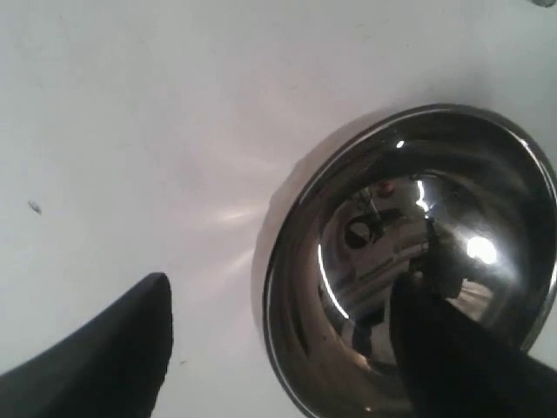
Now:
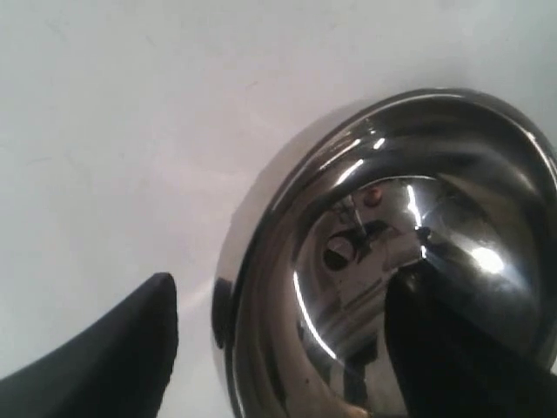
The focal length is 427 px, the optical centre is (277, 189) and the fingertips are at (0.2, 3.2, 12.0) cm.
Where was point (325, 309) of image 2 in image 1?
[342, 278]
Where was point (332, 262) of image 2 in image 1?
[350, 241]
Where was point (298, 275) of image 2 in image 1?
[322, 250]
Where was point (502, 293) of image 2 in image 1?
[496, 277]
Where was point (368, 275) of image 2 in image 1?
[381, 254]
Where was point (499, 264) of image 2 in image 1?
[494, 252]
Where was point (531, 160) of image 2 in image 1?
[525, 165]
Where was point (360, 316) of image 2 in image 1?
[371, 287]
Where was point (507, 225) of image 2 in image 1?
[503, 218]
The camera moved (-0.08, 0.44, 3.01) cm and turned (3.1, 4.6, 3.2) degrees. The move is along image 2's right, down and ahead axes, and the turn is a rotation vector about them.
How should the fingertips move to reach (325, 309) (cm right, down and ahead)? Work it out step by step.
In image 1: (342, 278)
Lens distortion: small, but the parallax is too slight for a reliable depth
Depth ≈ 13.1 cm
Right of the camera = (x − centre x) × depth ÷ focal length = (325 − 277) × 13.1 ÷ 427 = 1.5 cm
Down from the camera = (y − centre y) × depth ÷ focal length = (309 − 189) × 13.1 ÷ 427 = 3.7 cm
From the fingertips = (right, down, depth) − fingertips = (1.5, 3.7, 13.1) − (0.2, 3.2, 12.0) = (1.3, 0.5, 1.1) cm
Between the fingers? maybe
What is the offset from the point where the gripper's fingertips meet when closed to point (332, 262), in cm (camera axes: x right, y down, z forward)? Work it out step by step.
In image 1: (350, 241)
Lens distortion: small
With the camera's turn undone = (350, 241) rotated by (-3.1, -4.6, -3.2) degrees = (319, 261)
Shift in x = 319 − 332 = -13 px
Pixels from centre = 319 − 277 = 42 px
Depth = (focal length × move right − pixels from centre × move ahead) ÷ shift = (427 × (-0.08) − 42 × 3.01) ÷ (-13) = (-34.16 − 126.42) ÷ (-13) = -160.58 ÷ (-13) = 12.4 cm
Right of the camera = (x − centre x) × depth ÷ focal length = (332 − 277) × 12.4 ÷ 427 = 1.6 cm
Down from the camera = (y − centre y) × depth ÷ focal length = (262 − 189) × 12.4 ÷ 427 = 2.1 cm
From the fingertips = (right, down, depth) − fingertips = (1.6, 2.1, 12.4) − (0.2, 3.2, 12.0) = (1.4, -1.1, 0.4) cm
Between the fingers? maybe
